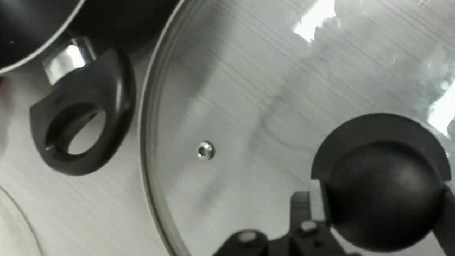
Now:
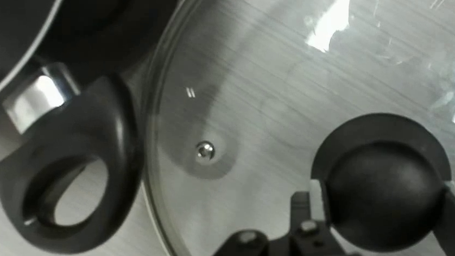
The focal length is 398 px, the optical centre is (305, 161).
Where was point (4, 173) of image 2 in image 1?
[36, 111]
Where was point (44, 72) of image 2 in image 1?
[73, 42]
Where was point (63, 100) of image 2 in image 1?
[84, 63]
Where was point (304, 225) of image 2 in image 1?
on the gripper
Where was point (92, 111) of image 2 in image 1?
[101, 72]
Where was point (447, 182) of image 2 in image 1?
on the gripper
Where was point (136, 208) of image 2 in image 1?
[138, 163]
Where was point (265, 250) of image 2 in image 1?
on the gripper
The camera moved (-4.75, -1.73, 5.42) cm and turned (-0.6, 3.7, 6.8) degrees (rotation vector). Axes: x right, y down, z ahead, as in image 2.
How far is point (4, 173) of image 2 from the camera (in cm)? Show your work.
Match in image 1: (36, 111)
Lens distortion: small
Corrected for the turn = (36, 111) rotated by (0.6, -3.7, -6.8) degrees = (-8, 140)
Shift in y = 140 − 173 = -33 px
Pixels from centre = 140 − 161 = -21 px
Depth = (focal length × move down − pixels from centre × move ahead) / shift = (398 × (-1.73) − (-21) × 5.42) / (-33) = (-688.54 − (-113.82)) / (-33) = -574.72 / (-33) = 17.4 cm
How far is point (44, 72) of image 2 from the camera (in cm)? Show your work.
Match in image 1: (73, 42)
Lens distortion: small
Corrected for the turn = (73, 42) rotated by (0.6, -3.7, -6.8) degrees = (23, 63)
Shift in x = 23 − 44 = -21 px
Pixels from centre = 23 − 305 = -282 px
Depth = (focal length × move right − pixels from centre × move ahead) / shift = (398 × (-4.75) − (-282) × 5.42) / (-21) = (-1890.5 − (-1528.44)) / (-21) = -362.06 / (-21) = 17.2 cm
